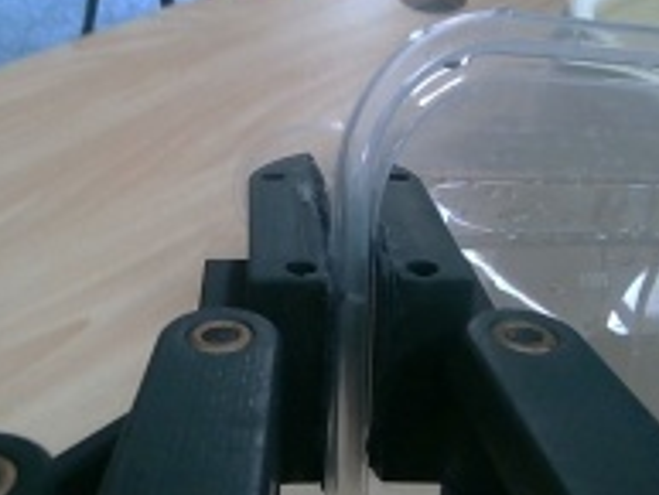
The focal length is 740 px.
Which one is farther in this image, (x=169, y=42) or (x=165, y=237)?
(x=169, y=42)

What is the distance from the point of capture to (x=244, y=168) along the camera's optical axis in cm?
39.4

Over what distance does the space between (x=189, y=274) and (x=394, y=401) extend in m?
0.274

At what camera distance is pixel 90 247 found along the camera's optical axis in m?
0.352

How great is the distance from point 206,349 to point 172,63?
401mm

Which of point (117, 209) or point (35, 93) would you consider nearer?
point (117, 209)

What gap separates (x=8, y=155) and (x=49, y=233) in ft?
0.207

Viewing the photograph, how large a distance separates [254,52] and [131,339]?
21.3 centimetres

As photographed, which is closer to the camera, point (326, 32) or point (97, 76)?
point (97, 76)

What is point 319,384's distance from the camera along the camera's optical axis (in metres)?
0.085

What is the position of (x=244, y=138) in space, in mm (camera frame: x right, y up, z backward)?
(-48, 61, -409)

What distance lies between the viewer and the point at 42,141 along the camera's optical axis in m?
0.393

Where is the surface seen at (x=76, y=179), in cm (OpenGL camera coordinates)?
(-13.3, 3.6, -37.8)

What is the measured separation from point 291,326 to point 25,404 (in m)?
0.255

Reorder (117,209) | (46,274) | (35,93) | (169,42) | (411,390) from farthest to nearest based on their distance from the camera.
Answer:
(169,42) → (35,93) → (117,209) → (46,274) → (411,390)

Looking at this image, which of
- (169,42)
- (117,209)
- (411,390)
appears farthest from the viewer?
(169,42)

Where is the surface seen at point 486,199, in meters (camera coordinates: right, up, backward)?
(0.035, 0.011, -0.172)

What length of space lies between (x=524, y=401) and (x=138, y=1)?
154.0 cm

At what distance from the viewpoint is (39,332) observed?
32.1cm

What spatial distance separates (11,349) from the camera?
31.4cm

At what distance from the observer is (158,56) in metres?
0.447

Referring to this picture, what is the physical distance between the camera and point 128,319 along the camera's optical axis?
0.330 m

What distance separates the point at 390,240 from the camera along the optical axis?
0.287ft
